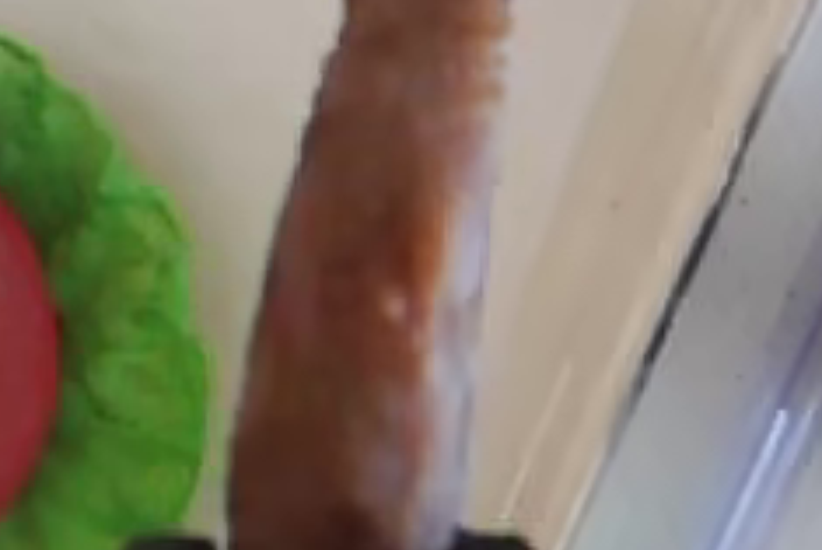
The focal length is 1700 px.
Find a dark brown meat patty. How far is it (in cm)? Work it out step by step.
Pixel: (365, 320)
Edge pixels: (232, 458), (462, 480)
Size in the image = sqrt((462 - 232)^2 + (480 - 458)^2) = 231 px
True size ≈ 1.5 cm
Depth = focal length * true size / size in the image = 1700 * 1.5 / 231 = 11.0 cm
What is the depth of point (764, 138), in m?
0.287
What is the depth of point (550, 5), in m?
0.289
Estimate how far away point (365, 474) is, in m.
0.108
